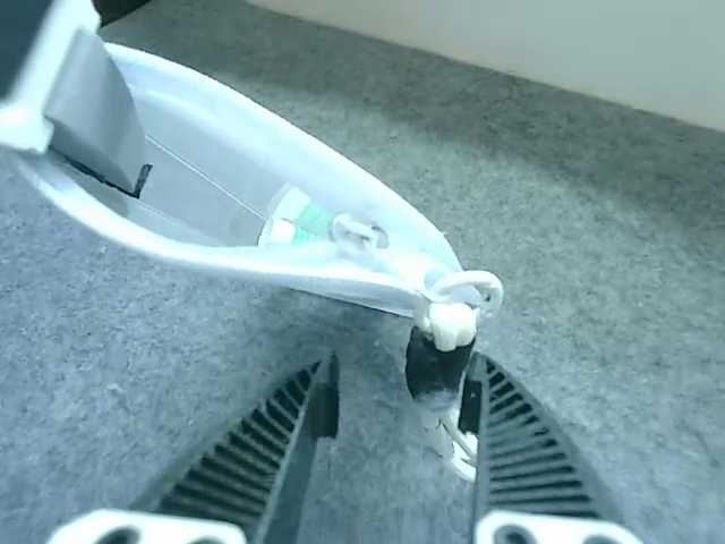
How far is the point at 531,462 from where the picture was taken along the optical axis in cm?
9.0

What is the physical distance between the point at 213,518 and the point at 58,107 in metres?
0.094

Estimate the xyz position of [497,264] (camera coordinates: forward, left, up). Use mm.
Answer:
(326, -78, 5)

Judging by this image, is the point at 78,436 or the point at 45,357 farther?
the point at 45,357

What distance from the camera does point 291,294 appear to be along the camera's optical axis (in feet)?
1.066

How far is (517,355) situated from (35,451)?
0.875 ft

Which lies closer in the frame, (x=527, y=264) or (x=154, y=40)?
(x=527, y=264)

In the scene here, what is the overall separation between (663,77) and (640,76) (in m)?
0.016

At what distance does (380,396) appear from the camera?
27.7cm

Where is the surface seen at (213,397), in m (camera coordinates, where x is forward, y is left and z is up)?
(0.285, 0.090, -0.069)

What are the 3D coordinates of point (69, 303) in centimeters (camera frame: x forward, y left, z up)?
(33.7, 20.1, -2.0)

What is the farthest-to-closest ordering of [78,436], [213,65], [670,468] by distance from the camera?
[213,65], [78,436], [670,468]

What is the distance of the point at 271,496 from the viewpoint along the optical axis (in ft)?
0.274

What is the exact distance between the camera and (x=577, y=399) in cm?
26.6

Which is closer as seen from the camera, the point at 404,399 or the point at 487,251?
the point at 404,399

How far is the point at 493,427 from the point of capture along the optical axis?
0.329 ft

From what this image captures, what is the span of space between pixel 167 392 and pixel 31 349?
10.1 centimetres

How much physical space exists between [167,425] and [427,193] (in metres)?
0.227

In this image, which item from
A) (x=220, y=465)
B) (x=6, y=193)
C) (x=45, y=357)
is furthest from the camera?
(x=6, y=193)

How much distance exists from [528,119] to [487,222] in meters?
0.120

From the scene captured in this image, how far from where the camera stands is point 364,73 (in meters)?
0.478

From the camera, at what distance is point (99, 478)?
0.263m

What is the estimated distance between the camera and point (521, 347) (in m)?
0.288
